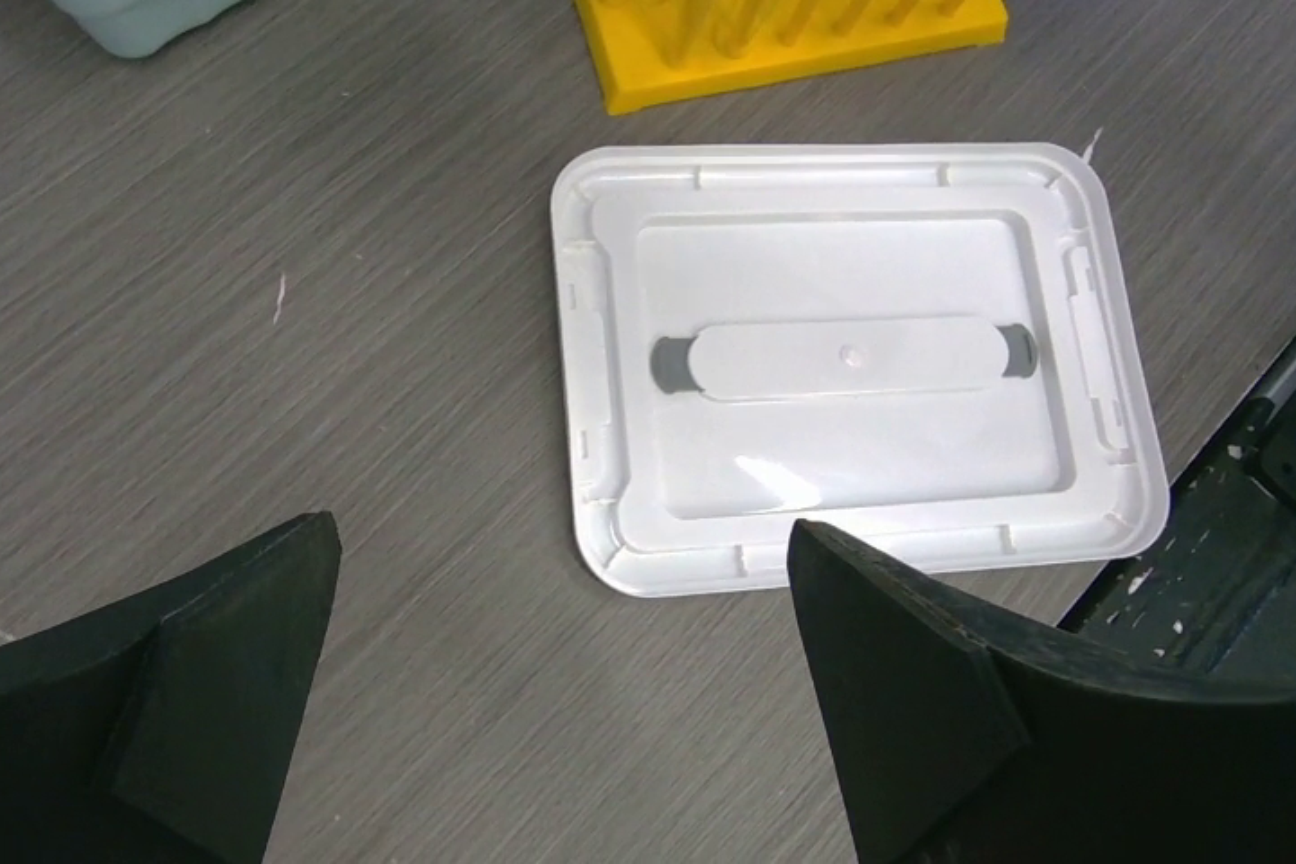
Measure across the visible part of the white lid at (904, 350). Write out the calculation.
Physical size ≈ 29.0 cm
Edges: (566, 377), (1133, 332)
Size in pixels = √((1133 - 566)² + (377 - 332)²) = 569 px
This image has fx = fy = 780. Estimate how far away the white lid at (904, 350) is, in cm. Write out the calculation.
Depth = focal length · physical size / size in pixels = 780 · 29.0 / 569 = 39.8 cm
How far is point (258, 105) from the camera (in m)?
0.387
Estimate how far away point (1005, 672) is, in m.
0.076
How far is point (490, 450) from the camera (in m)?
0.366
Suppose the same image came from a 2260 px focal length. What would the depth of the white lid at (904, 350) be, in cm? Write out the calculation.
Depth = focal length · physical size / size in pixels = 2260 · 29.0 / 569 = 115.2 cm
